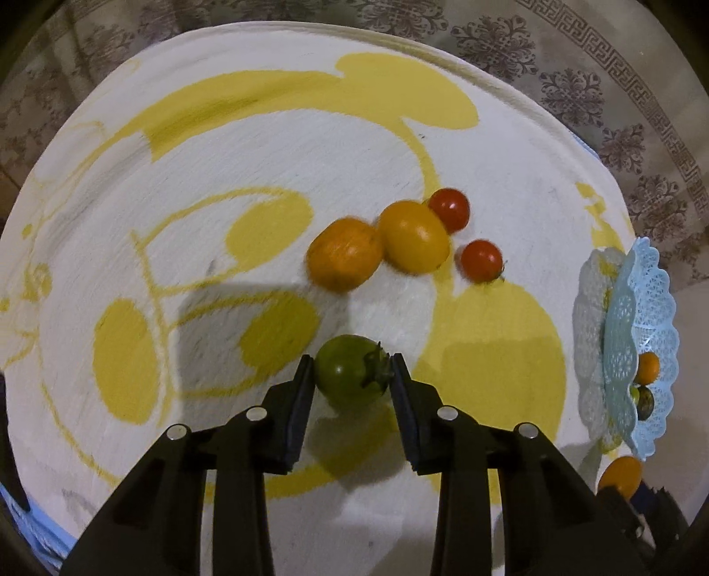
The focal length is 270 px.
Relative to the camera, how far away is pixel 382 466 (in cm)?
12.8

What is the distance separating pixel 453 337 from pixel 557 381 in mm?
102

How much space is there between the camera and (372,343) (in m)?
0.116

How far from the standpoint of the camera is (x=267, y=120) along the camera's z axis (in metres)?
0.167

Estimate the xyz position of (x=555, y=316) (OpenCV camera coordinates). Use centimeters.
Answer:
(15.6, 1.9, 16.7)

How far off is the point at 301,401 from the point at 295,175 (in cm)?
13.4

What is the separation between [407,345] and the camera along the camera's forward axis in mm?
148

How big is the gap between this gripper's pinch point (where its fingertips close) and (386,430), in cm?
4.5

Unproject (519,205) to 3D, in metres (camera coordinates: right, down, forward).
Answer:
(0.138, -0.071, 0.186)

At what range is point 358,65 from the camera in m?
0.204

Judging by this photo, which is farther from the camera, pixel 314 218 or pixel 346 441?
pixel 314 218

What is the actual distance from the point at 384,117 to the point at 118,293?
22.9 cm

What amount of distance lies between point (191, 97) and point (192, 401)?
23.3cm

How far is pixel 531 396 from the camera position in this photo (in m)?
0.149

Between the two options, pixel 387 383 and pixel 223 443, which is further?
pixel 387 383

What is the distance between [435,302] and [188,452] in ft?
0.471

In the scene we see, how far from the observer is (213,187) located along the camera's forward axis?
14.9 centimetres

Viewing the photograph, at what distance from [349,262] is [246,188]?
88 mm

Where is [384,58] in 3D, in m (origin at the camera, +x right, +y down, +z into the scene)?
(0.036, -0.260, 0.219)

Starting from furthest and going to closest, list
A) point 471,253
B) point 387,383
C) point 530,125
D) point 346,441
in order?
point 530,125, point 471,253, point 346,441, point 387,383

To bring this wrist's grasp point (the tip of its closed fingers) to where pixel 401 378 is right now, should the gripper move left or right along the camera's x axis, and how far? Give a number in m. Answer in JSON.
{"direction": "right", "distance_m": 0.019}

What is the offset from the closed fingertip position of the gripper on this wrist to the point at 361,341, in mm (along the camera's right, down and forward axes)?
(5, -14, -16)

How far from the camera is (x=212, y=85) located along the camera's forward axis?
164 mm

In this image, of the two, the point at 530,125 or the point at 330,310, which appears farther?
the point at 530,125

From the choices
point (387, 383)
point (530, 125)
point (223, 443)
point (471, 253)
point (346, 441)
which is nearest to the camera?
point (223, 443)

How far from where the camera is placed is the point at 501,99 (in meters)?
0.233

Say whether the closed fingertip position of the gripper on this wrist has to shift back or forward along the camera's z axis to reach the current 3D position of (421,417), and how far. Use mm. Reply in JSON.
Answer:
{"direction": "back", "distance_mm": 53}
